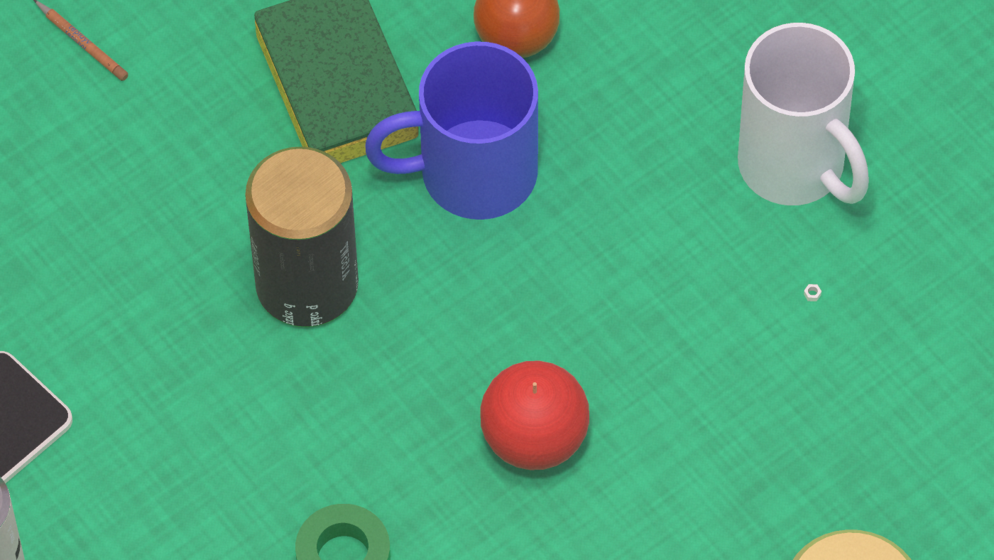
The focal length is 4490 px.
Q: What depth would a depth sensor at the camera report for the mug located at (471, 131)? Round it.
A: 293 centimetres
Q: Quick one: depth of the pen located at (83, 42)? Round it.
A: 296 centimetres
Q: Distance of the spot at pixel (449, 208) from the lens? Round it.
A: 290 centimetres
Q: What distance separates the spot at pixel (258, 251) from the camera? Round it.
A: 280 centimetres
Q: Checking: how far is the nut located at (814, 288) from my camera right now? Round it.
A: 287 centimetres
